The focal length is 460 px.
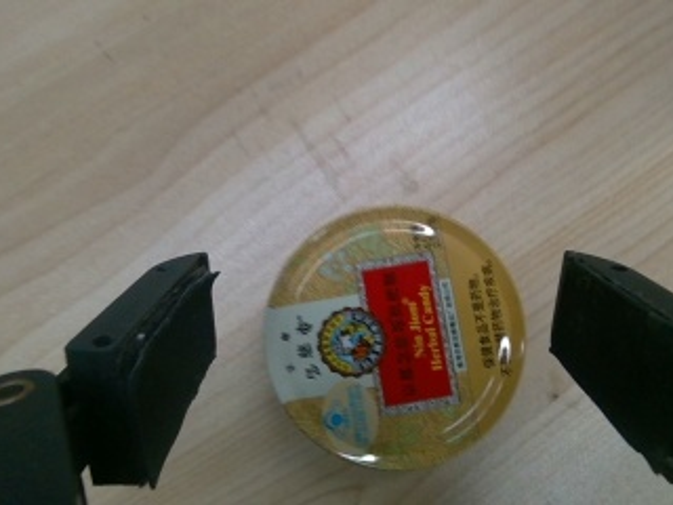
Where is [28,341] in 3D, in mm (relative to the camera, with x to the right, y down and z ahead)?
(-101, 29, 148)

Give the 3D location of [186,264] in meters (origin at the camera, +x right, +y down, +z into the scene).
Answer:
(-0.029, 0.002, 0.088)

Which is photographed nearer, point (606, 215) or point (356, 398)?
point (356, 398)

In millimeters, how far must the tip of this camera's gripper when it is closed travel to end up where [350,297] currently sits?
8

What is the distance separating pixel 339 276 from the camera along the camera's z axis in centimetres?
11.7

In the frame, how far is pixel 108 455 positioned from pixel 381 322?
67 mm

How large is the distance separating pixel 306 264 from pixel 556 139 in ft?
0.318

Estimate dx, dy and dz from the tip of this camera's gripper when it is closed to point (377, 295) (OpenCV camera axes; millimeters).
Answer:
(1, 3, 2)

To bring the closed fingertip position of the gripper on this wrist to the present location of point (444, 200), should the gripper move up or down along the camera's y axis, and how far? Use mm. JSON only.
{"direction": "up", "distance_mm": 24}

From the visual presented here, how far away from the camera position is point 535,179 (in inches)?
5.93

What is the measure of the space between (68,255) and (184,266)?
8.7cm

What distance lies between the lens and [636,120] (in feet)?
0.499

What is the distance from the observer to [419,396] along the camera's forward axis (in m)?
0.113

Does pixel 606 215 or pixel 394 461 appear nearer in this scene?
pixel 394 461

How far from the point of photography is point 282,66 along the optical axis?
15.6 cm

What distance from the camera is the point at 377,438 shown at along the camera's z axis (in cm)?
11.3

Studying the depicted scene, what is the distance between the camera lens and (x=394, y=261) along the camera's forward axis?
11.6 cm

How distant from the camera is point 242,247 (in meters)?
0.150

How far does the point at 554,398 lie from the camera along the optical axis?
143mm

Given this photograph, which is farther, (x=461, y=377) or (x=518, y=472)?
(x=518, y=472)

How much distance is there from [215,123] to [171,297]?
9.2 cm

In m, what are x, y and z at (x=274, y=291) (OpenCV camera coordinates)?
(-0.016, 0.010, 0.118)

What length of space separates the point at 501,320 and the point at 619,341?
0.123 ft

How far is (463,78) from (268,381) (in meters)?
0.120

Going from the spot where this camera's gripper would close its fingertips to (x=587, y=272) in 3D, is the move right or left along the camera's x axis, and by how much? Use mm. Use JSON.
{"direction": "right", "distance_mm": 38}
